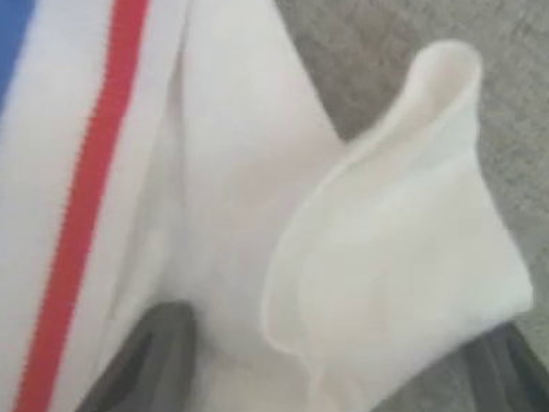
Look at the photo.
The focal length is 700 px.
What's the straight distance from the white sleeve near x=384, y=234 over to the spot at x=191, y=291?
Answer: 3 cm
distance from camera to the white sleeve near x=384, y=234?
Answer: 9 cm
Tell me if the spot at x=469, y=236 is beyond 3.8 cm from the camera.
Answer: Yes
What's the as-the-crow-flies distance from the spot at x=408, y=150 to the spot at x=275, y=274?
Answer: 2 cm
What is the direct line distance between the spot at x=7, y=278 and the spot at x=541, y=165?
Answer: 7 cm
How far away from the viewer does the spot at x=541, y=165 sit?
Answer: 10 cm
depth from camera for the spot at x=191, y=291
Answer: 10 cm
